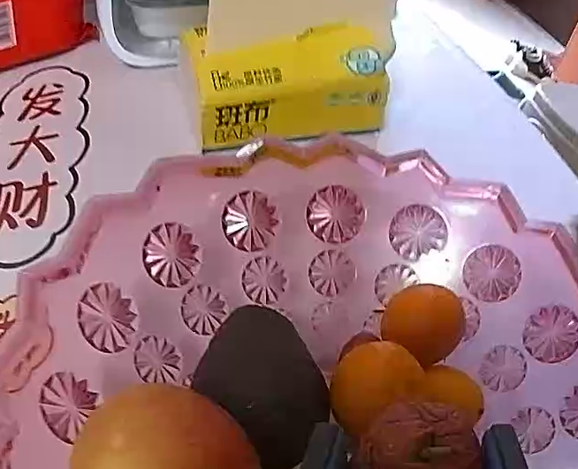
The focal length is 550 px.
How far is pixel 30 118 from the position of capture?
38.2cm

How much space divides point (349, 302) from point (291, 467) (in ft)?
0.35

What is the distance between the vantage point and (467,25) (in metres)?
2.41

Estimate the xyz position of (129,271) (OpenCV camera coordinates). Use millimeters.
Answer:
(-70, 15, 232)

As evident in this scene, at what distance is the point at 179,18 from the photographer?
411 millimetres

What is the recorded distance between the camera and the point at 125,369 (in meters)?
0.22

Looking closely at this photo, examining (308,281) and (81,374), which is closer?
(81,374)

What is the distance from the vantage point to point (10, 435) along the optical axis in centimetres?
16.0

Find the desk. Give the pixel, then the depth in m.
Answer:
(479, 94), 0.467 m

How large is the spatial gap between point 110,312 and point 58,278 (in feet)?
0.09

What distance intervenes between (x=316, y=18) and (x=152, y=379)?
10.32 inches

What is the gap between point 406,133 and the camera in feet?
1.33

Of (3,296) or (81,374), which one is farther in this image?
(3,296)

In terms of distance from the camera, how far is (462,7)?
2.57 metres

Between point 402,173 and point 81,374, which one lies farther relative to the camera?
point 402,173

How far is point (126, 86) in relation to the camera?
16.43 inches

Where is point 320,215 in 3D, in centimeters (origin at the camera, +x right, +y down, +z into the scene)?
(1.6, -0.9, 27.3)

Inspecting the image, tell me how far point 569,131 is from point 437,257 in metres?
1.02
